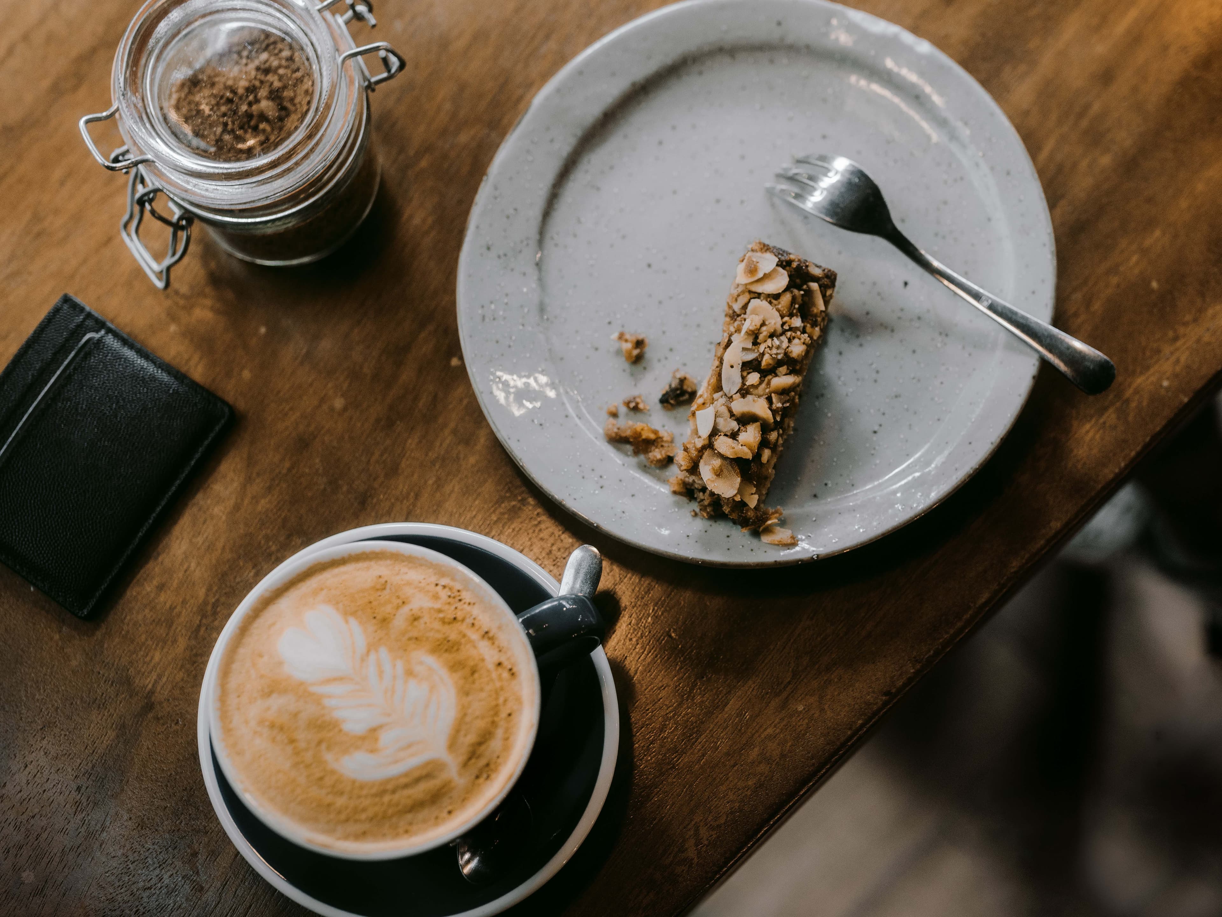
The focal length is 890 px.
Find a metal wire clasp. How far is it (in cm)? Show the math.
Pixel: (136, 216)
Endpoints: (123, 151), (169, 285)
Size in the image = √((169 - 123)² + (285 - 151)²) = 142 px
Physical size ≈ 4.9 cm
Distance = focal length × physical size / size in the image = 890 × 4.9 / 142 = 30.7 cm
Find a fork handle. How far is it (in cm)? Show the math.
Pixel: (1021, 325)
Endpoints: (886, 235), (1108, 384)
Size in the image = √((1108 - 886)² + (384 - 235)²) = 267 px
Physical size ≈ 9.0 cm
Distance = focal length × physical size / size in the image = 890 × 9.0 / 267 = 30.0 cm
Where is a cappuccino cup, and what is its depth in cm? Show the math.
Pixel: (382, 698)
Endpoints: (214, 749), (603, 629)
Size in the image = √((603 - 214)² + (749 - 629)²) = 407 px
Physical size ≈ 11.6 cm
Distance = focal length × physical size / size in the image = 890 × 11.6 / 407 = 25.4 cm
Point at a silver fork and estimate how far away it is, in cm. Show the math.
Pixel: (874, 219)
Endpoints: (788, 165), (1111, 383)
Size in the image = √((1111 - 788)² + (383 - 165)²) = 390 px
Physical size ≈ 13.7 cm
Distance = focal length × physical size / size in the image = 890 × 13.7 / 390 = 31.3 cm
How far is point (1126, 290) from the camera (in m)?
0.32
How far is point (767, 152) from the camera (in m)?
0.33
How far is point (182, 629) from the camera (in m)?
0.31
